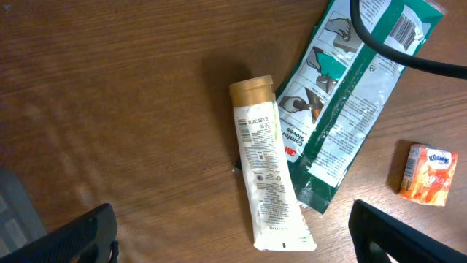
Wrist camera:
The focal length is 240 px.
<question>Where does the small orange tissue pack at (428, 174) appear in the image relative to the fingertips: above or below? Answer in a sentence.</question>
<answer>In the image, the small orange tissue pack at (428, 174) is above the fingertips.</answer>
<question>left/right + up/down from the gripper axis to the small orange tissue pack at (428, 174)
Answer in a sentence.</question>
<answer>The alignment correction needed for the small orange tissue pack at (428, 174) in the gripper's frame is 25.9 cm to the right and 11.5 cm down.</answer>
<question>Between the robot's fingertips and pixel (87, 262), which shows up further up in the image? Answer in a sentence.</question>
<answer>In the image, the robot's fingertips appear further up.</answer>
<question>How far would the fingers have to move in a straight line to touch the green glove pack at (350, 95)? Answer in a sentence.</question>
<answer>The green glove pack at (350, 95) is 26.2 cm away.</answer>
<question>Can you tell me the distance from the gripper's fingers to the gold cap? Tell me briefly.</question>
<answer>Something like 16.4 cm.</answer>
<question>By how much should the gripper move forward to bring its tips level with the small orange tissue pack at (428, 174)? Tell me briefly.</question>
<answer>Roughly 18.5 cm.</answer>
